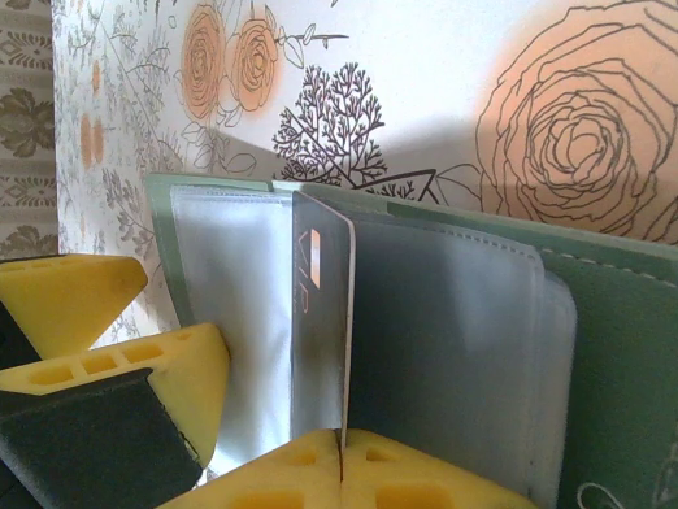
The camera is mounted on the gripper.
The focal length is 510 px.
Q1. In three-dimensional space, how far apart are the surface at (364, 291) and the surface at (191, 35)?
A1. 0.137 meters

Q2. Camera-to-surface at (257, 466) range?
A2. 0.075 meters

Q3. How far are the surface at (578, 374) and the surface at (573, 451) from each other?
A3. 0.012 meters

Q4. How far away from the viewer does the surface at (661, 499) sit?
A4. 0.063 meters

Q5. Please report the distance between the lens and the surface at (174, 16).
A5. 0.198 meters

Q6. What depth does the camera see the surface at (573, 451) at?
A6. 0.071 meters

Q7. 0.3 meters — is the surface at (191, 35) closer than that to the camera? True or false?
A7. true

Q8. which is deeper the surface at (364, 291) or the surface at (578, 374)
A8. the surface at (364, 291)

